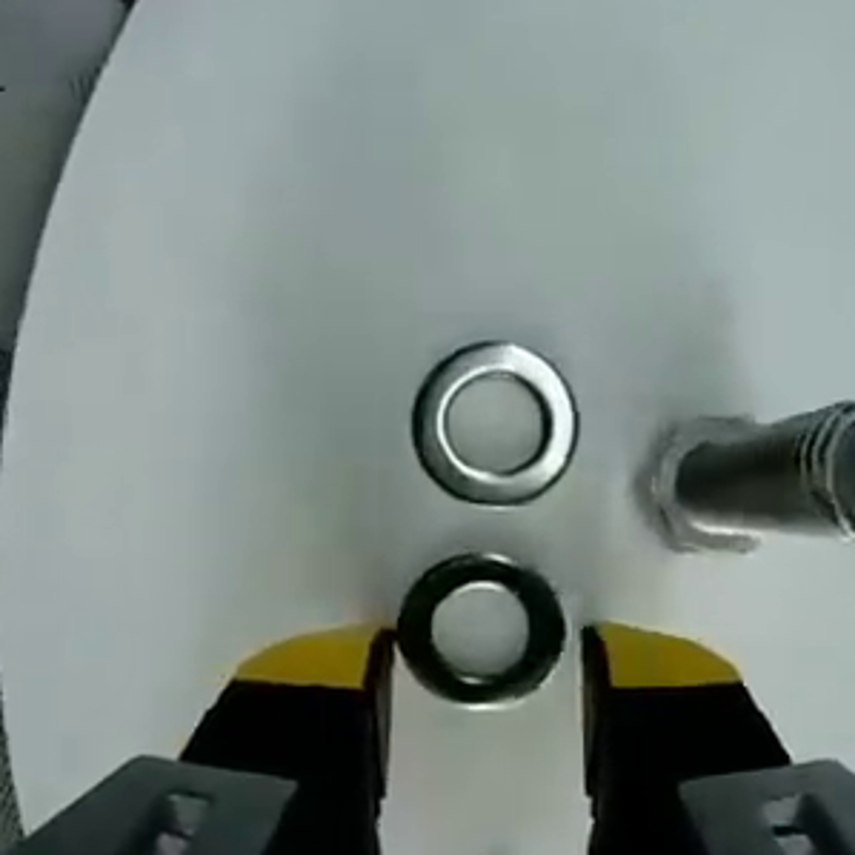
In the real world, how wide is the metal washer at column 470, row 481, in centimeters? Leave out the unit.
4

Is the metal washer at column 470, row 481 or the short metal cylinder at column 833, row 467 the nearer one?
short metal cylinder

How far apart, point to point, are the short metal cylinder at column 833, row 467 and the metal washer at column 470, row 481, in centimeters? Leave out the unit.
8

